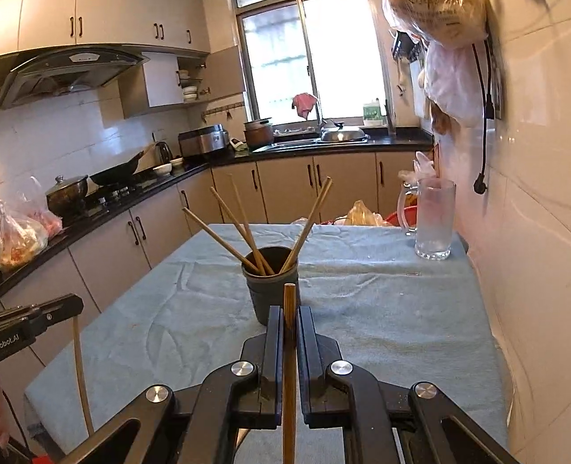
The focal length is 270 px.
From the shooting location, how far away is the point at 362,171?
1477 millimetres

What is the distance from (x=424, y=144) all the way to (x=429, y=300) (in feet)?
3.871

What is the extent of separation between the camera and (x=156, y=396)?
0.193 ft

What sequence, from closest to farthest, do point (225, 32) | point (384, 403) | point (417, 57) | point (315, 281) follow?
point (384, 403)
point (315, 281)
point (417, 57)
point (225, 32)

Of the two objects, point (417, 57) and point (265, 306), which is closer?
point (265, 306)

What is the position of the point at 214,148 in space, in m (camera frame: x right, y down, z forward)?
(-0.479, -0.566, 1.747)

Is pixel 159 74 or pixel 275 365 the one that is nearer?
pixel 275 365

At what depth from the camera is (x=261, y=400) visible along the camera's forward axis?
63 millimetres

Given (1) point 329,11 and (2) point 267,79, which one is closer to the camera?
(1) point 329,11

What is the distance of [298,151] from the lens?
1553 mm

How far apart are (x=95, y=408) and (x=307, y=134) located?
6.753 ft

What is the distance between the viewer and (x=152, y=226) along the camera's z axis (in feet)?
4.327

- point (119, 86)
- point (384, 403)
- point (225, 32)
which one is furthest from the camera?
point (225, 32)

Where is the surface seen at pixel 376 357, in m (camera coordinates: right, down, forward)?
(0.118, 0.161, 0.314)

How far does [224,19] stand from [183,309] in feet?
7.748

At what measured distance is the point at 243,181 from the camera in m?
1.758

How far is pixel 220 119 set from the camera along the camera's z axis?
2.169 meters

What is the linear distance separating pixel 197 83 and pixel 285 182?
131.2 cm

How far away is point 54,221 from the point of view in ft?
2.872

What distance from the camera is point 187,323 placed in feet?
1.391

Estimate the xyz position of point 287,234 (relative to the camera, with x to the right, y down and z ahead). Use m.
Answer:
(0.004, 0.005, 0.689)

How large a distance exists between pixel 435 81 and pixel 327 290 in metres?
0.598

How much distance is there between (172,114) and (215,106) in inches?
15.04
